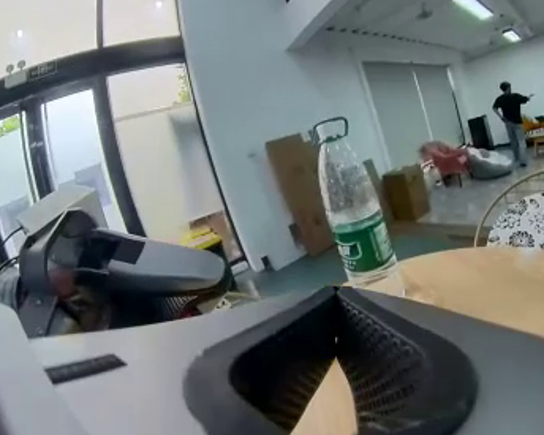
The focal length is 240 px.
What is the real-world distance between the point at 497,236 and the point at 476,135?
511.4cm

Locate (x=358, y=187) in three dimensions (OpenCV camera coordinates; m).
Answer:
(0.118, -0.040, 0.314)

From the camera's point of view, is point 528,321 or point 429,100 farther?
point 429,100

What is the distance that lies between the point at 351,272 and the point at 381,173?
307.5 centimetres

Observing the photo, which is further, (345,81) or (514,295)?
(345,81)

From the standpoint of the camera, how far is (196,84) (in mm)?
2188

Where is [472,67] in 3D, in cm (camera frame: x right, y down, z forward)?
(432.2, -328.3, 339.9)

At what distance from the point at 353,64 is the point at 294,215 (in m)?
2.291

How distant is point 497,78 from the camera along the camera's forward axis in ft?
9.955

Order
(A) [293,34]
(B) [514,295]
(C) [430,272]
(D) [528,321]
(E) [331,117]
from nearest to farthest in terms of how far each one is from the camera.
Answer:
(D) [528,321], (B) [514,295], (C) [430,272], (A) [293,34], (E) [331,117]

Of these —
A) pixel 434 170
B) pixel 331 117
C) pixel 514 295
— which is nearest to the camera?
pixel 514 295

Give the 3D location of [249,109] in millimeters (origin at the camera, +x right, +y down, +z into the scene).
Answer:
(-274, -1098, 2366)

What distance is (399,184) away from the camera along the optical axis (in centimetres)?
269.7

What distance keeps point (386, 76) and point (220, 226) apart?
3377mm

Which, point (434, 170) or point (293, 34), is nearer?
point (293, 34)

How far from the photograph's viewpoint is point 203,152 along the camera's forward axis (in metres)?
2.575

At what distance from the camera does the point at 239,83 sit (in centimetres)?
229.5

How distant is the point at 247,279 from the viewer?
99.55 inches

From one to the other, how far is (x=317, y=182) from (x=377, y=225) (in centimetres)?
210.2

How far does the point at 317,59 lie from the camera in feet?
8.294

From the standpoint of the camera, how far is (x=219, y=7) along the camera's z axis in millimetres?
2087

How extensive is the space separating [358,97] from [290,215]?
1.864 meters

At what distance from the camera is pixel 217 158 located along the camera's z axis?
235.1 cm
